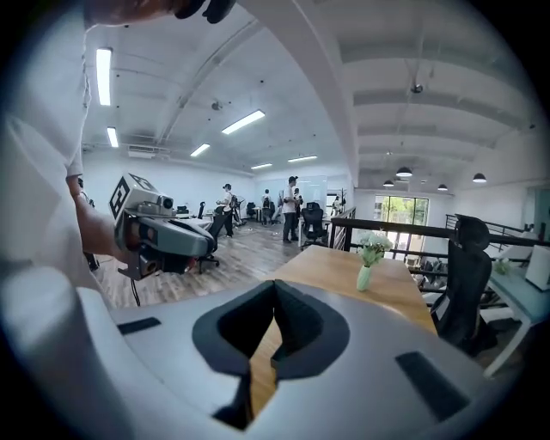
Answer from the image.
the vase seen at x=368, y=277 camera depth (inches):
19
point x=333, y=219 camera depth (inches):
46
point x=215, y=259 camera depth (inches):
88
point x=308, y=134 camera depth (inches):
156
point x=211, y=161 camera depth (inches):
196
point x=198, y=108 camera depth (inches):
98
